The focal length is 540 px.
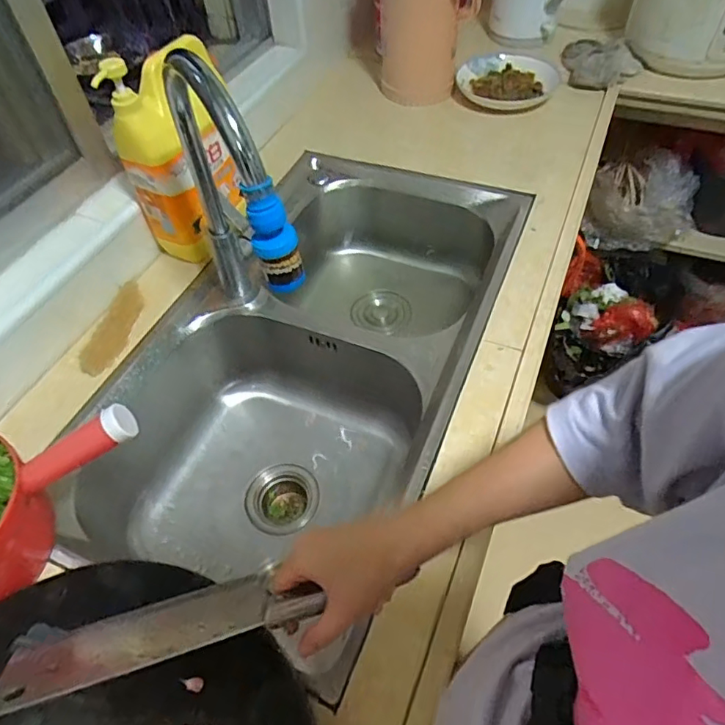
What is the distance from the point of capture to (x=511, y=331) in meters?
0.708

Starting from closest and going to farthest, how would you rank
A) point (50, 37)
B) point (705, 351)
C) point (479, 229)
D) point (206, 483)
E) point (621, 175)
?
point (705, 351)
point (50, 37)
point (206, 483)
point (479, 229)
point (621, 175)

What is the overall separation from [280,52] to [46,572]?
3.379 feet

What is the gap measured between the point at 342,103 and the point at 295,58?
0.434 ft

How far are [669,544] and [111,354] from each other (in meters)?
0.690

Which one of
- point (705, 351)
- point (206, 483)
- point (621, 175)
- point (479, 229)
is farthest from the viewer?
point (621, 175)

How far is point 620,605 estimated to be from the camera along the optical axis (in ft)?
0.735

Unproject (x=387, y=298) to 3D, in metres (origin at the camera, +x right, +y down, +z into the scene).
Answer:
(0.046, -0.116, 0.970)

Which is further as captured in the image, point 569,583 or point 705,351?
point 705,351

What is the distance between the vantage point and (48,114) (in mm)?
692

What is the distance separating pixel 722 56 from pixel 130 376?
1164mm

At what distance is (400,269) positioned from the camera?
1009 mm

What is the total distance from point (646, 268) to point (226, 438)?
109.5cm

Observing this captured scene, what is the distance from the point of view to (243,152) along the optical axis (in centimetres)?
46.5

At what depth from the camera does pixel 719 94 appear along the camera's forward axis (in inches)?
42.59

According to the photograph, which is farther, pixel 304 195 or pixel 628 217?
pixel 628 217

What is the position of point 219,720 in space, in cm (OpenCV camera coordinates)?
(-11.5, 28.8, 43.6)

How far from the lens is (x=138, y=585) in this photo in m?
0.502

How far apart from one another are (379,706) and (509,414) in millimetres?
318

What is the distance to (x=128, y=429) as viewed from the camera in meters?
0.502

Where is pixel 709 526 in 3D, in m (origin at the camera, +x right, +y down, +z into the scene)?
(0.136, 0.064, 0.211)

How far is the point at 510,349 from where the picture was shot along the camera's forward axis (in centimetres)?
68.8

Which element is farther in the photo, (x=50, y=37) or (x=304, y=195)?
(x=304, y=195)
